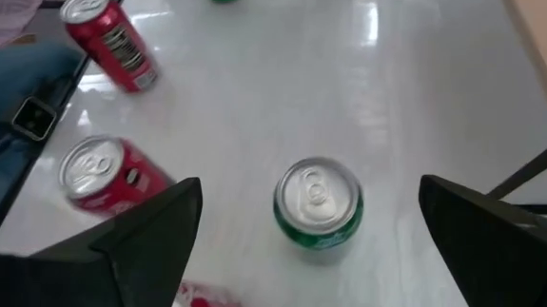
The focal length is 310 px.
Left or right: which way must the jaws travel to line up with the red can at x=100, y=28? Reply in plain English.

My answer: left.

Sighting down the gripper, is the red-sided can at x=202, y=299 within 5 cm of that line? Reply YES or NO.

NO.

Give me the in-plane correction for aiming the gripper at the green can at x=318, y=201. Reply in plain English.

About 1.4 cm to the right and 5.4 cm down.

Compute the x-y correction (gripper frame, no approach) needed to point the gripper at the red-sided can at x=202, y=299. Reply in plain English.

In the gripper's own frame, pointing the fingers straight at the red-sided can at x=202, y=299 calls for a shift of 6.1 cm to the left and 10.5 cm down.

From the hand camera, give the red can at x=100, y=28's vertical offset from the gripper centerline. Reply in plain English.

5.6 cm up.

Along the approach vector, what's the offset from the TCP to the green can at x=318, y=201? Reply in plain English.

Approx. 8.4 cm.

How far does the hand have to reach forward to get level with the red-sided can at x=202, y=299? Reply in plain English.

Roughly 5.1 cm ahead of the tips.

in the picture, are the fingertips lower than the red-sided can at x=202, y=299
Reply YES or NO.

NO.

